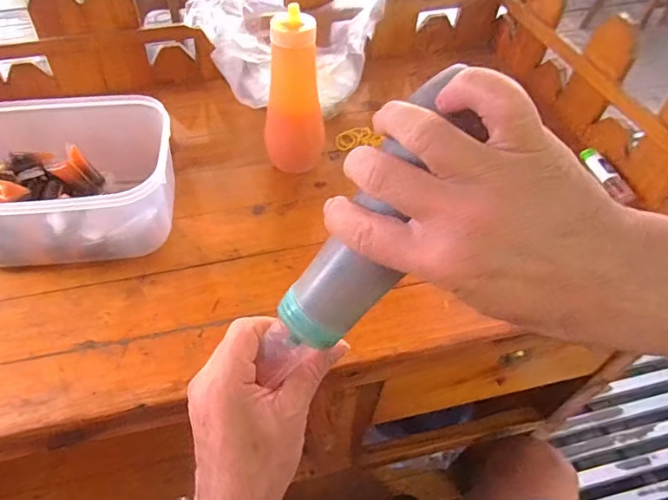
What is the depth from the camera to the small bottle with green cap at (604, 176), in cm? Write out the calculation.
Edges: (585, 149), (632, 204)
Real size parallel to the image plane ≈ 8.5 cm
Apparent size = √((632 - 585)² + (204 - 149)²) = 72 px
Focal length ≈ 490 px
Depth = focal length · real size / apparent size = 490 · 8.5 / 72 = 57.8 cm
